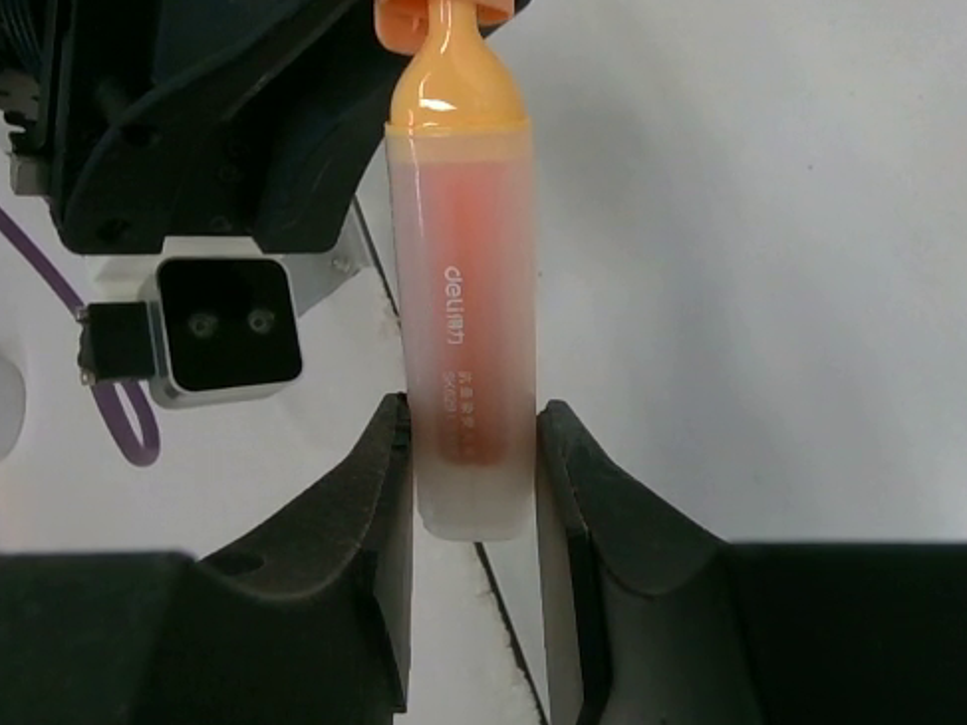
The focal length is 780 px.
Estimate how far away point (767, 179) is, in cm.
33.6
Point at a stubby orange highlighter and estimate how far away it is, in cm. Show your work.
Position in the image: (461, 140)
Opposite edges: (391, 179), (531, 171)
Size in pixels = √((531 − 391)² + (179 − 171)²) = 140 px
Actual size ≈ 2.2 cm
Depth = focal length × actual size ÷ size in pixels = 780 × 2.2 ÷ 140 = 12.3 cm
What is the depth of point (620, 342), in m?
0.362
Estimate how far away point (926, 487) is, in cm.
28.6
